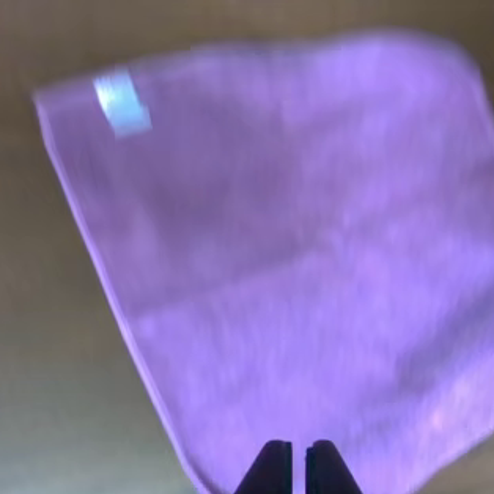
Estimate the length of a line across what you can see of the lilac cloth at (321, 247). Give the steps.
Physical size ≈ 30.4 cm
Edge pixels: (233, 45), (423, 482)
Size in the image = √((423 - 233)² + (482 - 45)²) = 477 px
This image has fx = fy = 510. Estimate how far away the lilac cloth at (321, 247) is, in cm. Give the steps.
Distance = focal length · physical size / size in the image = 510 · 30.4 / 477 = 32.5 cm
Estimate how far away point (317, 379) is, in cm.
30.7
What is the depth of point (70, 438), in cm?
26.4
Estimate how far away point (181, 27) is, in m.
0.32
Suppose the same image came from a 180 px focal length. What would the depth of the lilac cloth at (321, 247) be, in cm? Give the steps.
Distance = focal length · physical size / size in the image = 180 · 30.4 / 477 = 11.5 cm
